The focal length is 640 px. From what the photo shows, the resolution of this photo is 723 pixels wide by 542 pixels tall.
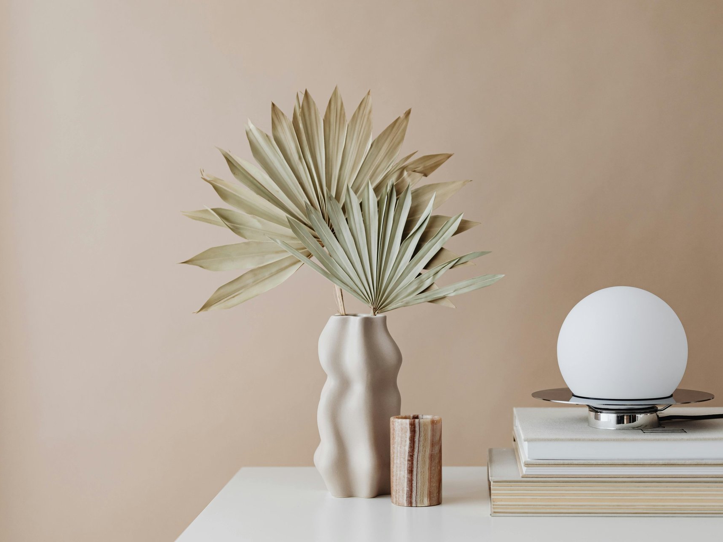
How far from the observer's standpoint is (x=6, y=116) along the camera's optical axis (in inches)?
54.9

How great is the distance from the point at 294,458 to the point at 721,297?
0.96 m

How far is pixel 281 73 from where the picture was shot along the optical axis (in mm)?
1378

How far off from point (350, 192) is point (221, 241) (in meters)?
0.50

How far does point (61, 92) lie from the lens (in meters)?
1.40

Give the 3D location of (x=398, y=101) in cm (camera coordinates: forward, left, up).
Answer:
(136, -8, 36)

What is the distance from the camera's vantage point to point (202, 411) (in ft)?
4.53

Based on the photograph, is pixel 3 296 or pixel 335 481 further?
pixel 3 296

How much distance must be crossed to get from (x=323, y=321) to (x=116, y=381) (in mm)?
471

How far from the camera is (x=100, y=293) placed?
1394 mm

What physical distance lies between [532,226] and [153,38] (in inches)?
36.0

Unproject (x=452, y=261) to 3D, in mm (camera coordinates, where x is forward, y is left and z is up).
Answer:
(974, -139, 15)

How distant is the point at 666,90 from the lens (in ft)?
4.34

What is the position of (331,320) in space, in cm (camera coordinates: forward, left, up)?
(100, 5, -8)

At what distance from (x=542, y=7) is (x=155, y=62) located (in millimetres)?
839

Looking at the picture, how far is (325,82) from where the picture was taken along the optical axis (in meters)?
1.37

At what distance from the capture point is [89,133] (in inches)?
55.0

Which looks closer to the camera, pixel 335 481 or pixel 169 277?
pixel 335 481

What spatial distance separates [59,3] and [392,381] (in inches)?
43.6

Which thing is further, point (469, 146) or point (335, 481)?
point (469, 146)

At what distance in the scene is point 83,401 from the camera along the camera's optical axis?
4.56ft
